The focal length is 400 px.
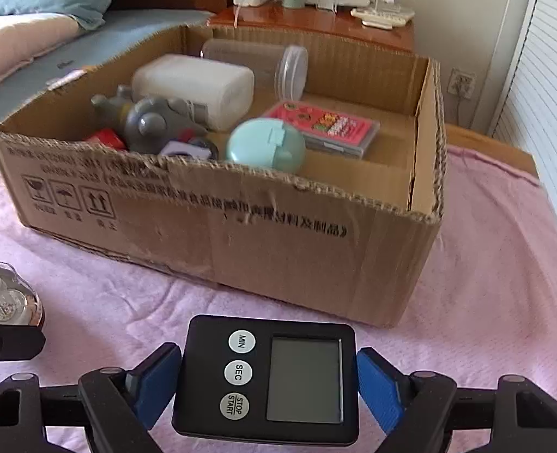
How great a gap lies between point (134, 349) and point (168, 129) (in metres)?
0.138

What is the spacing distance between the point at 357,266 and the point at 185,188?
0.268 feet

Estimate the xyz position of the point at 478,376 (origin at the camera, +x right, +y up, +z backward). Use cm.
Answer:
(10.4, -7.5, -18.1)

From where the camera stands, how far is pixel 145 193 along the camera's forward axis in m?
0.184

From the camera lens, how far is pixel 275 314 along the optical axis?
0.205m

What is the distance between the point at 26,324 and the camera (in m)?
0.165

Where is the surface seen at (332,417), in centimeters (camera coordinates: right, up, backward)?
(1.7, -5.8, -11.4)

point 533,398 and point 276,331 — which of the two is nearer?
point 533,398

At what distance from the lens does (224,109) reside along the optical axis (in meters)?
0.298

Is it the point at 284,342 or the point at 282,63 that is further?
the point at 282,63

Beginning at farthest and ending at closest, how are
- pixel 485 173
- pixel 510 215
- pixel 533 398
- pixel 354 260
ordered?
pixel 485 173 → pixel 510 215 → pixel 354 260 → pixel 533 398

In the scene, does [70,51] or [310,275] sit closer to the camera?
[310,275]

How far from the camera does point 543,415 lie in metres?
0.068

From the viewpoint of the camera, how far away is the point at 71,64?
70.9 cm

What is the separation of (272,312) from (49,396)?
0.139 meters

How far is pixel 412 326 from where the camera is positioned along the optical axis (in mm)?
204

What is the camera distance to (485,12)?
0.982 metres

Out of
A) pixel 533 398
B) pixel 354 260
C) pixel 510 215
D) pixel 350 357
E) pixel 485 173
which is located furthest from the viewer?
pixel 485 173

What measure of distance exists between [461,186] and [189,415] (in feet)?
0.901

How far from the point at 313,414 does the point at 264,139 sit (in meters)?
0.180

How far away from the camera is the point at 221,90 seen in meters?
0.287

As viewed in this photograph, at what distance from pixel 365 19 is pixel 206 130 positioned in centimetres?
78.8

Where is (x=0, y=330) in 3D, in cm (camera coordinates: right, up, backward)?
(-11.8, -4.2, -14.0)
